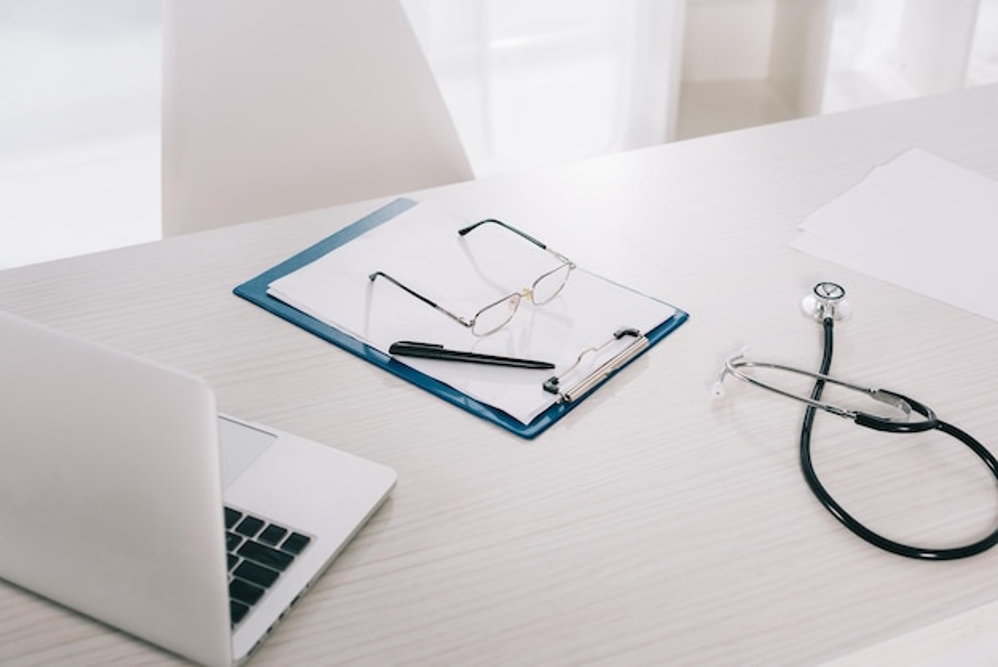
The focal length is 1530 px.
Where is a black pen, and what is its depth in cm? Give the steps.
Location: (461, 356)
Edges: (388, 348), (554, 366)
Span in the image = √((554 - 388)² + (366 - 348)²) = 167 px
Actual span ≈ 13.5 cm
Depth = focal length · actual span / span in the image = 1530 · 13.5 / 167 = 123.7 cm
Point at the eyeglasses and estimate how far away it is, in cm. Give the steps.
Location: (504, 303)
Edges: (372, 281), (569, 275)
Span in the image = √((569 - 372)² + (281 - 275)²) = 197 px
Actual span ≈ 16.7 cm
Depth = focal length · actual span / span in the image = 1530 · 16.7 / 197 = 129.7 cm
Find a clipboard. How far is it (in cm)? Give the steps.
Location: (405, 370)
Edges: (252, 278), (593, 390)
Span in the image = √((593 - 252)² + (390 - 278)²) = 359 px
Actual span ≈ 29.6 cm
Depth = focal length · actual span / span in the image = 1530 · 29.6 / 359 = 126.2 cm
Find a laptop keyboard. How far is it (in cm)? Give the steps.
Location: (255, 557)
Edges: (235, 626), (267, 520)
Span in the image = √((267 - 235)² + (626 - 520)²) = 111 px
Actual span ≈ 7.7 cm
Depth = focal length · actual span / span in the image = 1530 · 7.7 / 111 = 106.1 cm
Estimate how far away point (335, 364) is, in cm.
124.5
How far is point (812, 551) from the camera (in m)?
1.086
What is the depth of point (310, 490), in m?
1.124
